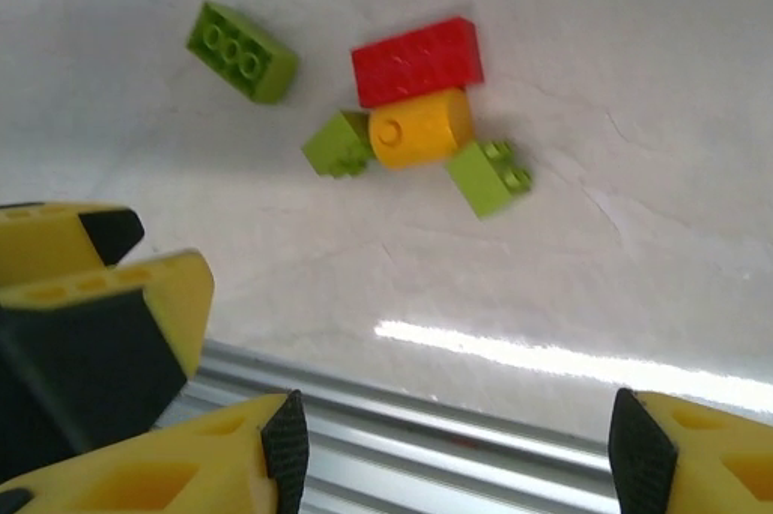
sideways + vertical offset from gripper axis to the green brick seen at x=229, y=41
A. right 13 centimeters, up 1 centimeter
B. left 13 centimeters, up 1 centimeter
B
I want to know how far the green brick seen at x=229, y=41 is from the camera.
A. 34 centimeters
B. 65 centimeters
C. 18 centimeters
A
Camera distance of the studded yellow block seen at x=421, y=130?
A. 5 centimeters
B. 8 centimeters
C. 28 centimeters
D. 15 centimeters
C
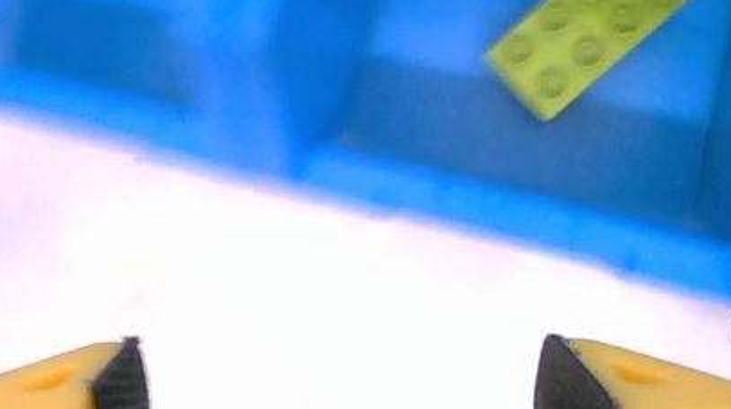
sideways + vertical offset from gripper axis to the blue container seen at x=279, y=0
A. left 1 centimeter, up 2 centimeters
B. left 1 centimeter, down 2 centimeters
A
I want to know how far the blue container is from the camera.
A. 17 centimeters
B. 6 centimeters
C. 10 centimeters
A
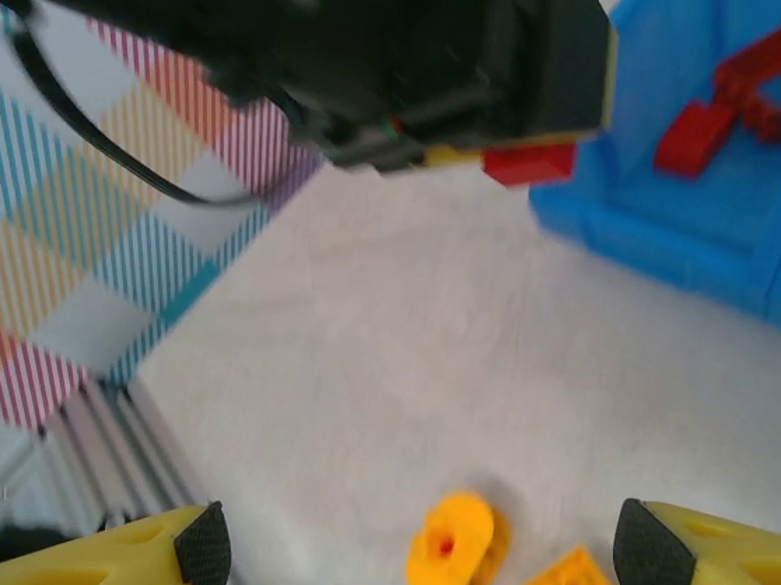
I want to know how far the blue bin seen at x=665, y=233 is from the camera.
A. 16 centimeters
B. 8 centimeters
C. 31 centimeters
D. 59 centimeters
C
